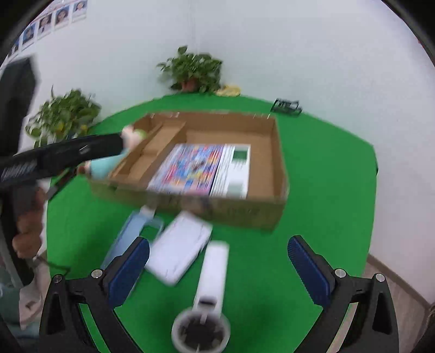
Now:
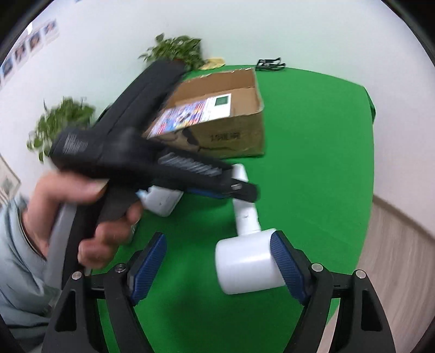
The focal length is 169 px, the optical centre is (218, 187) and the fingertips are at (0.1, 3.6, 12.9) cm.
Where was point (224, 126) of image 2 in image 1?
[245, 205]
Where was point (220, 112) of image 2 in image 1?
[237, 176]
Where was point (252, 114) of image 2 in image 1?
[277, 204]
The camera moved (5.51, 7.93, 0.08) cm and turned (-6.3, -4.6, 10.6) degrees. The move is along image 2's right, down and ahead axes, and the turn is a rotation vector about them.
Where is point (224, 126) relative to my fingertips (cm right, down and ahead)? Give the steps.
In image 1: (245, 205)
Lens distortion: small
Corrected for the turn = (245, 205) rotated by (6.3, 4.6, -10.6) degrees = (260, 180)
Disparity in y = 180 - 126 = 54 px
Pixels from centre = 180 - 187 = -7 px
Depth = (focal length · move down - pixels from centre · move ahead) / disparity = (169 · 7.93 - (-7) · 0.08) / 54 = (1340.17 - (-0.56)) / 54 = 1340.73 / 54 = 24.8 cm
Right of the camera ≈ 1.1 cm
Down from the camera ≈ -9.3 cm
Offset = (right, down, depth) - fingertips = (1.1, -9.3, 24.8) - (0.1, 3.6, 12.9) = (1.0, -12.9, 11.9) cm
Is that point where the fingertips would close? no
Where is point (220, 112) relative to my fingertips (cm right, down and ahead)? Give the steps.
In image 1: (237, 176)
Lens distortion: too large to triangulate
Depth by eye ≈ 31.4 cm
Right of the camera ≈ 0.5 cm
Down from the camera ≈ -14.9 cm
Offset = (right, down, depth) - fingertips = (0.5, -14.9, 31.4) - (0.1, 3.6, 12.9) = (0.4, -18.5, 18.5) cm
Is that point where the fingertips would close? no
